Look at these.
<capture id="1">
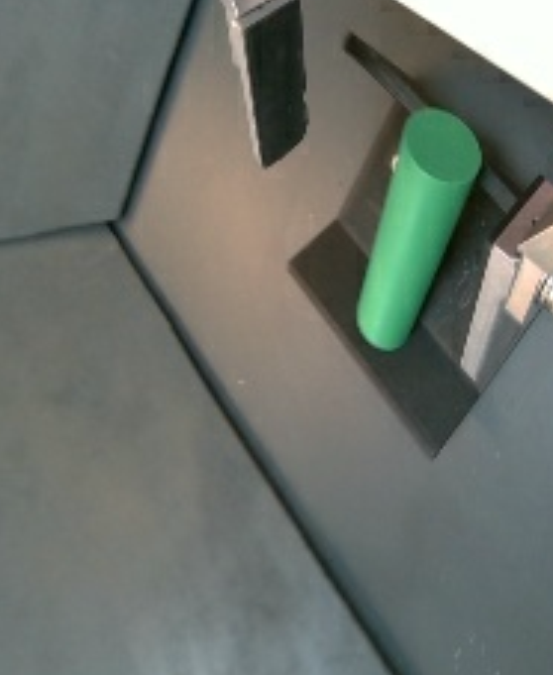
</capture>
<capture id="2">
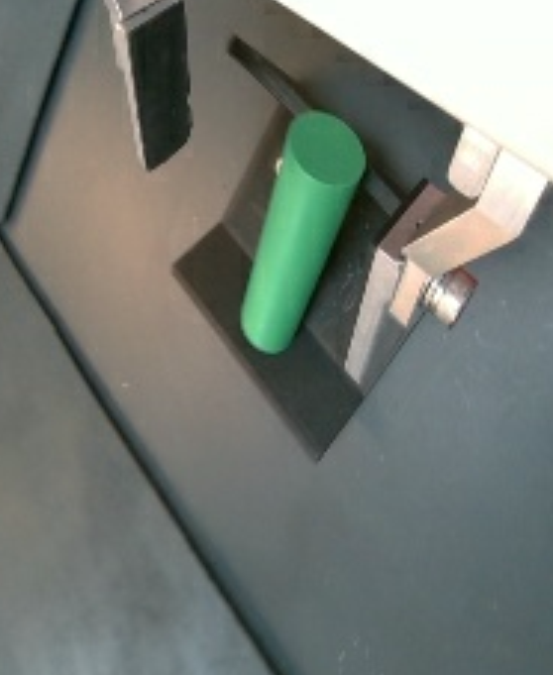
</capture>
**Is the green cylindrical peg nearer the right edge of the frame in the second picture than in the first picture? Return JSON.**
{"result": "no"}

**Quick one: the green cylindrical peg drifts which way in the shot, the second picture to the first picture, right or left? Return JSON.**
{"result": "right"}

